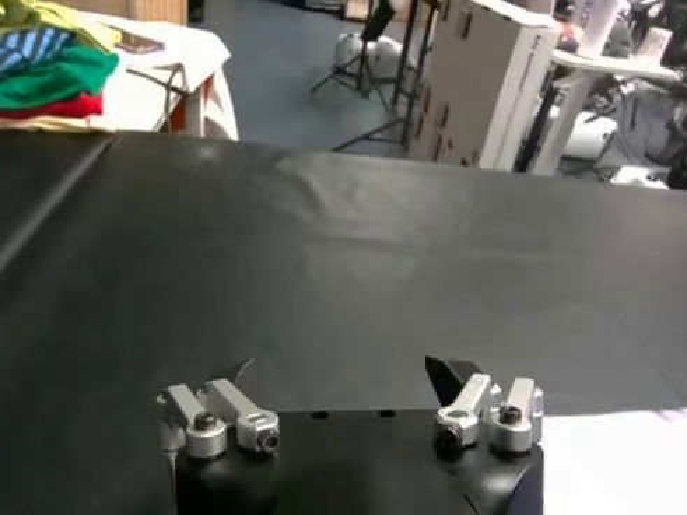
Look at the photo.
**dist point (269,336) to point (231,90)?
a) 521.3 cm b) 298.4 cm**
b)

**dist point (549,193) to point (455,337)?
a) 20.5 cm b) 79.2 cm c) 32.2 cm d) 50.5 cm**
c)

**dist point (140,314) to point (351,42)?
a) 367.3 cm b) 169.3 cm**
a)

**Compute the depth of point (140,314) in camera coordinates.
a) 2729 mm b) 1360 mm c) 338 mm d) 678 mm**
c)

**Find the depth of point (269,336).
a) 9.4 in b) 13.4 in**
b)

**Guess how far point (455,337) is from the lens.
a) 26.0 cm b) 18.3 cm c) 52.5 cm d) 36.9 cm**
d)

